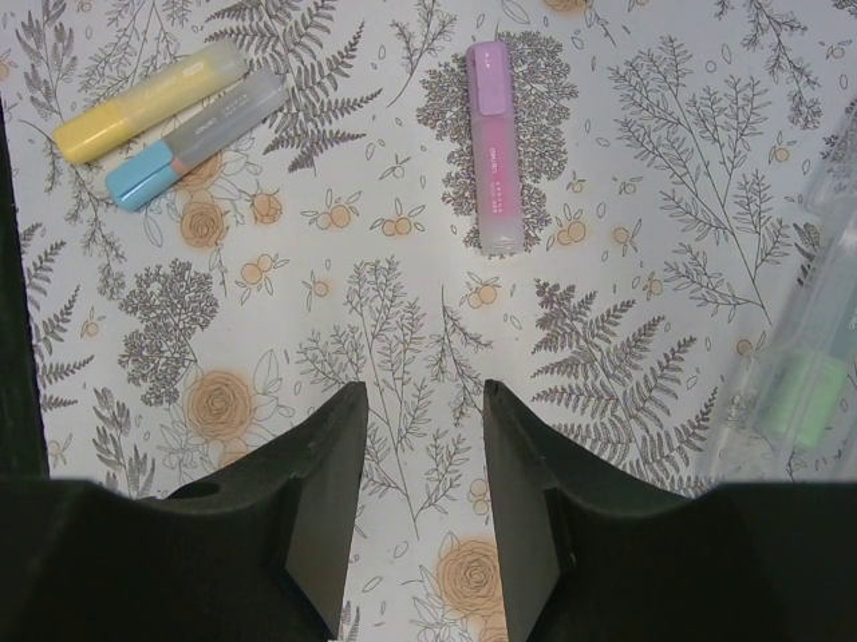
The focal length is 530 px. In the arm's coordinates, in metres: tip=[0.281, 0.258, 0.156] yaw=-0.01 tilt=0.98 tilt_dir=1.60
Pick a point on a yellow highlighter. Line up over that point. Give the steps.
Yellow highlighter: at (147, 100)
Where the gripper would land: (443, 388)
Offset right in the image ≈ -0.168 m
Offset up in the image ≈ 0.163 m
Image right, in the arm's axes = (cos(yaw), sin(yaw)) = (cos(-0.01), sin(-0.01)) = (1.000, -0.010)
Image up, in the arm's axes = (-sin(yaw), cos(yaw)) = (0.010, 1.000)
Move = offset right × image right + offset up × image up = -0.168 × (1.000, -0.010) + 0.163 × (0.010, 1.000) = (-0.166, 0.165) m
New position = tip + move = (0.281, 0.258) + (-0.166, 0.165) = (0.115, 0.423) m
Distance to move = √((-0.166)² + 0.165²) = 0.234 m
Already lined up (within 0.02 m)? 0.234 ≥ 0.02, so no
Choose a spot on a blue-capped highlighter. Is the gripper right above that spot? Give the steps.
Blue-capped highlighter: at (201, 141)
Where the gripper would land: (443, 388)
Offset right in the image ≈ -0.135 m
Offset up in the image ≈ 0.140 m
Image right, in the arm's axes = (cos(yaw), sin(yaw)) = (cos(-0.01), sin(-0.01)) = (1.000, -0.010)
Image up, in the arm's axes = (-sin(yaw), cos(yaw)) = (0.010, 1.000)
Move = offset right × image right + offset up × image up = -0.135 × (1.000, -0.010) + 0.140 × (0.010, 1.000) = (-0.134, 0.141) m
New position = tip + move = (0.281, 0.258) + (-0.134, 0.141) = (0.147, 0.399) m
Distance to move = √((-0.134)² + 0.141²) = 0.195 m
Lined up (within 0.02 m)? 0.195 ≥ 0.02, so no
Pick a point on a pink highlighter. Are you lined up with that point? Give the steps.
Pink highlighter: at (490, 147)
Where the gripper would land: (443, 388)
Offset right in the image ≈ 0.027 m
Offset up in the image ≈ 0.128 m
Image right, in the arm's axes = (cos(yaw), sin(yaw)) = (cos(-0.01), sin(-0.01)) = (1.000, -0.010)
Image up, in the arm's axes = (-sin(yaw), cos(yaw)) = (0.010, 1.000)
Move = offset right × image right + offset up × image up = 0.027 × (1.000, -0.010) + 0.128 × (0.010, 1.000) = (0.028, 0.128) m
New position = tip + move = (0.281, 0.258) + (0.028, 0.128) = (0.309, 0.386) m
Distance to move = √(0.028² + 0.128²) = 0.131 m
Lined up (within 0.02 m)? 0.131 ≥ 0.02, so no
